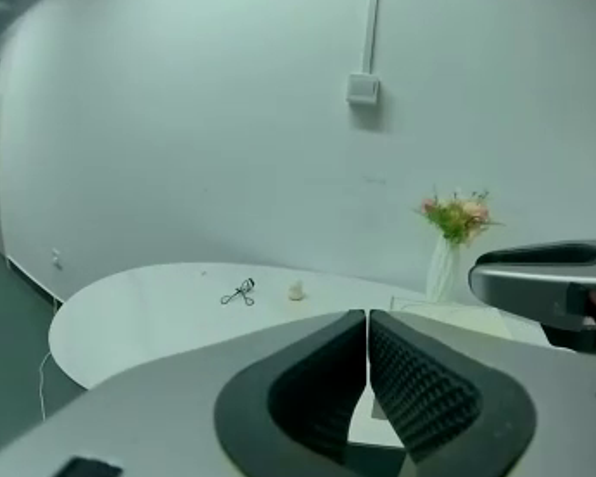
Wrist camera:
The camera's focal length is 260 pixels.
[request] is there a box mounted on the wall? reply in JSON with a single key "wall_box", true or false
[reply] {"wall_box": true}
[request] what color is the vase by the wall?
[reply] The vase is white.
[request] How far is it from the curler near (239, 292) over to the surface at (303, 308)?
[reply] 17.8 cm
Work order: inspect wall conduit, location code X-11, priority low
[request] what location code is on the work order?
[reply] X-11
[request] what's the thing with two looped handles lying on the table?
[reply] an eyelash curler
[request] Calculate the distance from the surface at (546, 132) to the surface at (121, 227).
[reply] 168.8 cm
